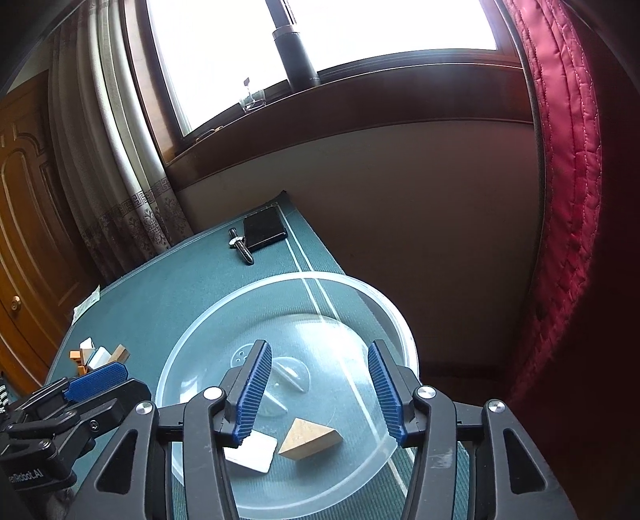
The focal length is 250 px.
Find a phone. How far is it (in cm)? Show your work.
Position in the image: (263, 226)
Edges: (244, 236), (281, 221)
Span in pixels = √((281 - 244)² + (236 - 221)²) = 40 px
Actual span ≈ 7.4 cm
Distance from the camera = focal length × actual span / span in pixels = 250 × 7.4 / 40 = 46.2 cm
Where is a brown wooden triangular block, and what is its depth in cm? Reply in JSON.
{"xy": [307, 437], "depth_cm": 12.8}
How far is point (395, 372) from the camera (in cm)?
9.1
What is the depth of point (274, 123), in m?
0.469
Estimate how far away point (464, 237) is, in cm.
46.7
